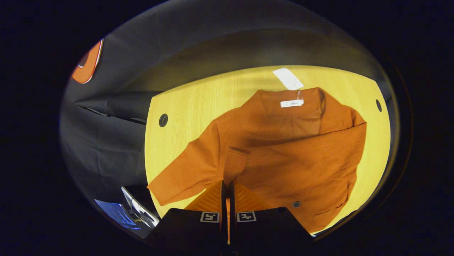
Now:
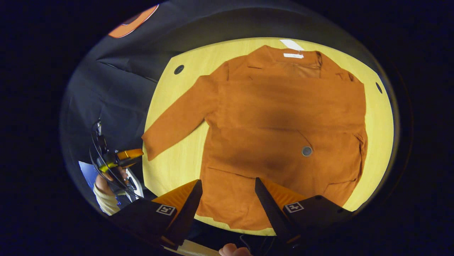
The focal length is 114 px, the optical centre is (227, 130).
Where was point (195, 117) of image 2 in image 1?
[196, 183]
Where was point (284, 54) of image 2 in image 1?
[281, 104]
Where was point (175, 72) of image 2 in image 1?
[160, 123]
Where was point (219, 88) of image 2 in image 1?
[212, 160]
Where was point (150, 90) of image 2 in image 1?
[140, 134]
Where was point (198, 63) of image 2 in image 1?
[183, 114]
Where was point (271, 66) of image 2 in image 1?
[266, 126]
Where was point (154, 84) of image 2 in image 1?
[142, 129]
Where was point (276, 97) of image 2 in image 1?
[271, 170]
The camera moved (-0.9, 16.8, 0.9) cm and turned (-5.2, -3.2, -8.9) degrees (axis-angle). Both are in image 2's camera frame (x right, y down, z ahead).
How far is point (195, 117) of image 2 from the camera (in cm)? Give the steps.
In image 1: (196, 183)
Lens distortion: too large to triangulate
Depth by eye ≈ 28.6 cm
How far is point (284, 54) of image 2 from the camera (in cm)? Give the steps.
In image 1: (281, 104)
Lens distortion: too large to triangulate
Depth by eye ≈ 22.4 cm
